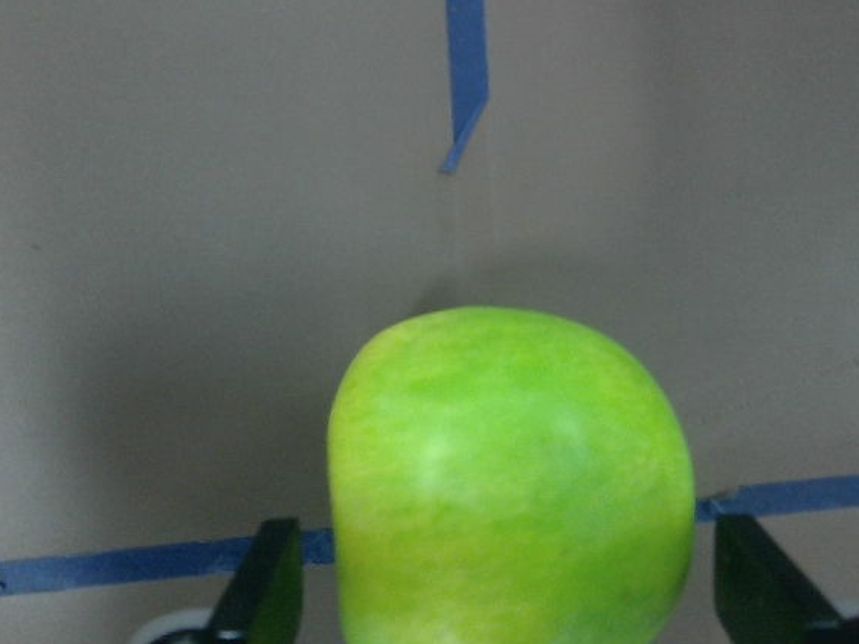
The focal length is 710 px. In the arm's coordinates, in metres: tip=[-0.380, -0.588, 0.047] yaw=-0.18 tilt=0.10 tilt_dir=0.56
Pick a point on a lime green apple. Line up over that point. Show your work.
Lime green apple: pixel (510, 461)
Spot straight below the gripper: (503, 534)
Error right in the picture ≈ 0.000 m
Error up in the picture ≈ 0.020 m
Picture right, in the arm's axes = (cos(yaw), sin(yaw)) = (cos(-0.18), sin(-0.18)) = (0.984, -0.179)
Picture up, in the arm's axes = (-sin(yaw), cos(yaw)) = (0.179, 0.984)
Move = error right × picture right + error up × picture up = 0.000 × (0.984, -0.179) + 0.020 × (0.179, 0.984) = (0.004, 0.020) m
Target = tip + move = (-0.380, -0.588) + (0.004, 0.020) = (-0.376, -0.568) m
Length of the move = √(0.004² + 0.020²) = 0.02040 m
Lined up before the move (within 0.02 m)? 0.02040 ≥ 0.02, so no
